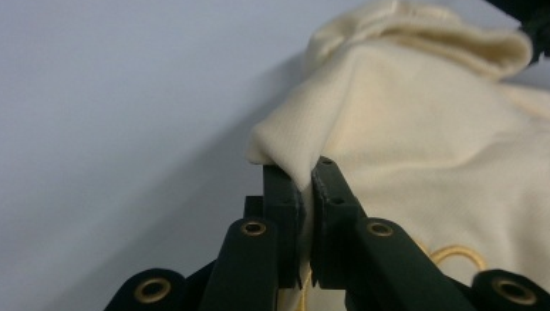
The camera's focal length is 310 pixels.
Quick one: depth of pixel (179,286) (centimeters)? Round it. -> 6
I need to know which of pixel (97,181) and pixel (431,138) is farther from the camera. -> pixel (431,138)
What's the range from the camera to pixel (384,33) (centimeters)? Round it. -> 19
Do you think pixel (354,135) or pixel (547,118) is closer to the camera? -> pixel (354,135)
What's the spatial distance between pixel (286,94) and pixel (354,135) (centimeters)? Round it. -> 6
